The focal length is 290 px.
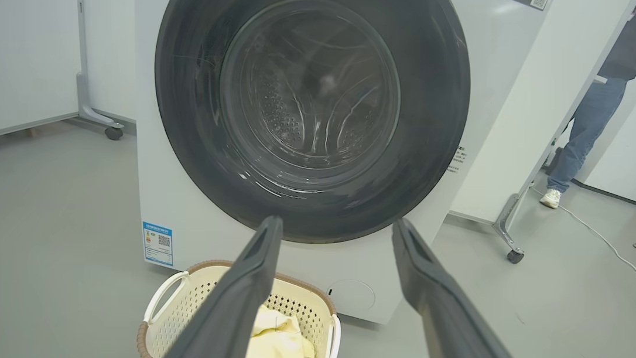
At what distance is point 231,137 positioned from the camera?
547mm

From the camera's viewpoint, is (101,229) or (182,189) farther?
(101,229)

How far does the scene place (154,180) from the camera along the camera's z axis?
23.20 inches

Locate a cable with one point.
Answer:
(633, 266)

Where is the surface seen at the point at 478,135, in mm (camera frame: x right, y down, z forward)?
(271, -75, 470)

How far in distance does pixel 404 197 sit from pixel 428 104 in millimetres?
154

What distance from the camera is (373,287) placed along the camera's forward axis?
2.051ft

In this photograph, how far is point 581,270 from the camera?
1251 millimetres

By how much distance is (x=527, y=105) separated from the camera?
1.077 m

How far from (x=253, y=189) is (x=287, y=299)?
9.47 inches

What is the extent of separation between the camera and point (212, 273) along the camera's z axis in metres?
0.569

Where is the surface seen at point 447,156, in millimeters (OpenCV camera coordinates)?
(204, -35, 443)

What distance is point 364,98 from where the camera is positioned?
1.658ft

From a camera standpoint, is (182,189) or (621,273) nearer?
(182,189)

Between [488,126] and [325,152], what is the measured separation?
29.0cm

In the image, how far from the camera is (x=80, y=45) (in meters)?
1.213

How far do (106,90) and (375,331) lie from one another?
4.717 ft
